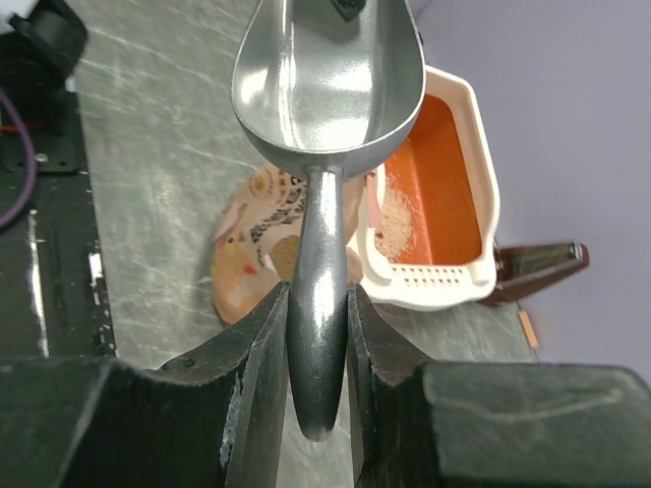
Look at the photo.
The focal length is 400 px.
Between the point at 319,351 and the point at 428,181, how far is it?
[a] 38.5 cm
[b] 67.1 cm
b

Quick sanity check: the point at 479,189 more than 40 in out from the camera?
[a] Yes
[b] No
b

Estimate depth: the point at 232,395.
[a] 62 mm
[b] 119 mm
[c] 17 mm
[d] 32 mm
a

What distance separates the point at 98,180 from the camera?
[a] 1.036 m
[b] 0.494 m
b

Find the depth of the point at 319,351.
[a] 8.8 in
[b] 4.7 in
b

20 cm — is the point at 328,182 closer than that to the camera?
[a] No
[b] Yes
b

